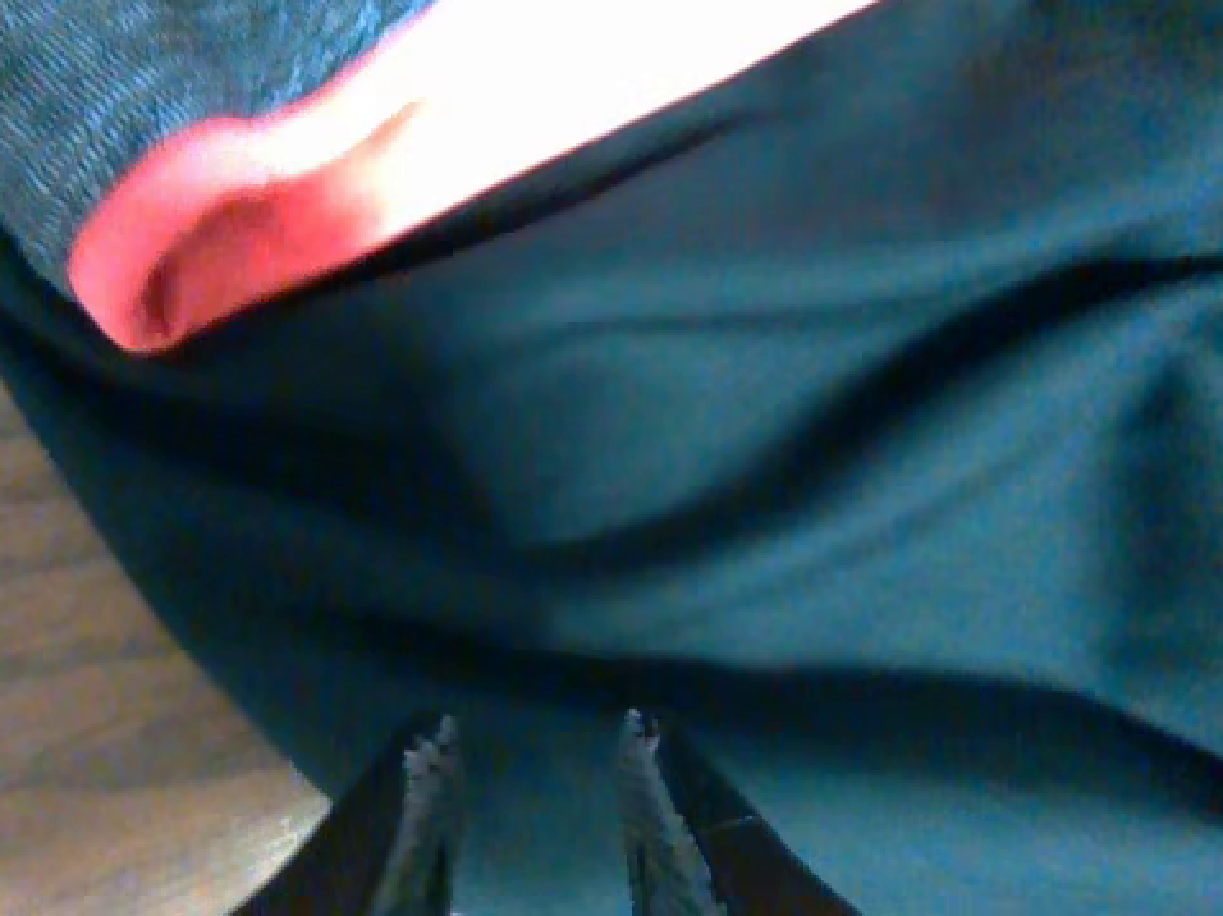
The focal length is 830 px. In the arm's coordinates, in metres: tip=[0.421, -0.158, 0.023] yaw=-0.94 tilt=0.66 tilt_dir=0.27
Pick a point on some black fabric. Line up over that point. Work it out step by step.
Black fabric: pixel (809, 438)
Spot straight below the gripper: (480, 711)
Offset right in the picture ≈ 0.057 m
Offset up in the picture ≈ 0.045 m
Picture right, in the arm's axes = (cos(yaw), sin(yaw)) = (cos(-0.94), sin(-0.94)) = (0.590, -0.808)
Picture up, in the arm's axes = (-sin(yaw), cos(yaw)) = (0.808, 0.590)
Move = offset right · picture right + offset up · picture up = 0.057 · (0.590, -0.808) + 0.045 · (0.808, 0.590) = (0.070, -0.020) m
Goal = tip + move = (0.421, -0.158) + (0.070, -0.020) = (0.491, -0.178) m
Distance to move = √(0.070² + (-0.020)²) = 0.073 m
Lined up to begin with (within 0.02 m)? 0.073 ≥ 0.02, so no
